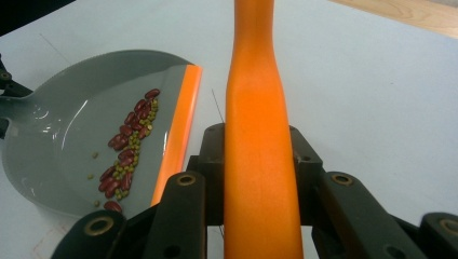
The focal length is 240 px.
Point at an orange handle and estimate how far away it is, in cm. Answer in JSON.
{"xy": [261, 207], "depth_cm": 7.0}
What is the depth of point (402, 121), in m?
0.200
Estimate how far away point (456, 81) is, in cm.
21.7
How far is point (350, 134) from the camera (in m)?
0.199
